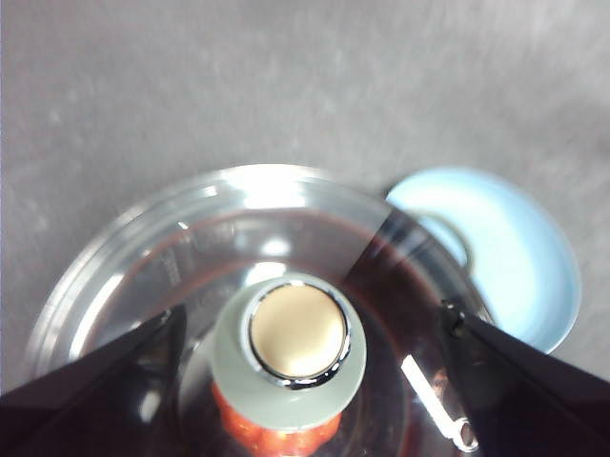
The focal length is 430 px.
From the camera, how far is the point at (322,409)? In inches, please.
Looks like 7.3 inches.
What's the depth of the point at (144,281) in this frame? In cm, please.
Maybe 26.5 centimetres.
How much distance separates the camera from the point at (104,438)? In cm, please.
Depth: 8.8 centimetres.
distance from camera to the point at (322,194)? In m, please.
It's roughly 0.289 metres from the lens.
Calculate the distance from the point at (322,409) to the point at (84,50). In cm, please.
approx 49.7 centimetres
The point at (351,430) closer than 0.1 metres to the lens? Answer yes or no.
No.
